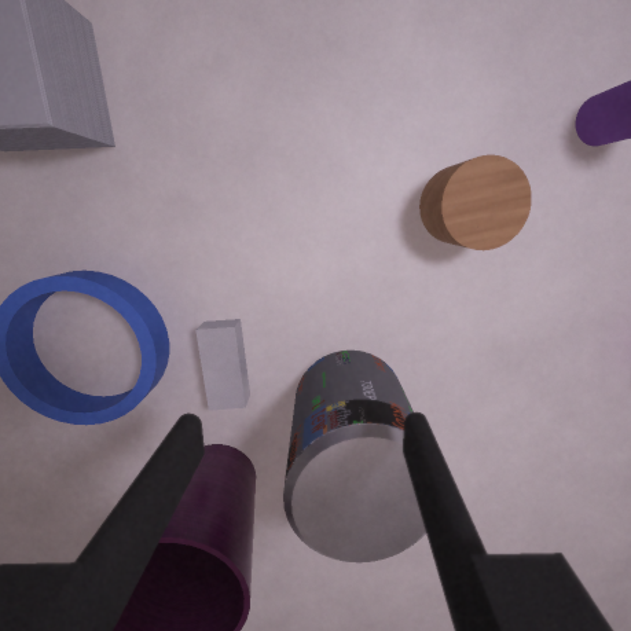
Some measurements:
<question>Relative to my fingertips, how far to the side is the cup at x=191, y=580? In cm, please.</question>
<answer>left by 7.6</answer>
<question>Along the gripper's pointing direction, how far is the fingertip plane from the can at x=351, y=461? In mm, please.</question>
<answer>19</answer>
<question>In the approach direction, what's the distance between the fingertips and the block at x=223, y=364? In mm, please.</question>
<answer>106</answer>
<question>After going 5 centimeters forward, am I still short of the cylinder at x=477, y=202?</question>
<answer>yes</answer>
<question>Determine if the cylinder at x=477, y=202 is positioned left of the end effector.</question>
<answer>no</answer>
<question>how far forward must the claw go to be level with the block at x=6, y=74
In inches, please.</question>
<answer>2.6</answer>
